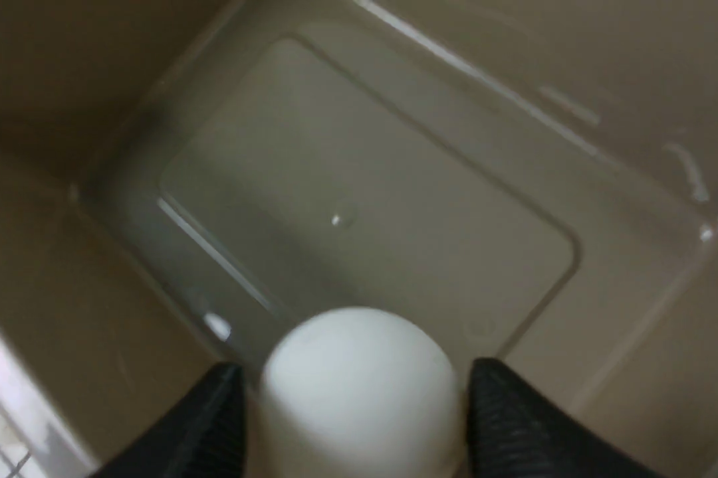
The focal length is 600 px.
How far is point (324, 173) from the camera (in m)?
0.28
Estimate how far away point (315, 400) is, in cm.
10.2
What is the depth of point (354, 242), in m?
0.27
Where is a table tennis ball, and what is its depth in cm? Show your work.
Pixel: (361, 392)
Edges: (259, 392), (461, 392)
Span in pixels = 461 - 259 = 202 px
Real span: about 3.7 cm
Distance from the camera = focal length * real span / span in pixels = 600 * 3.7 / 202 = 11.0 cm
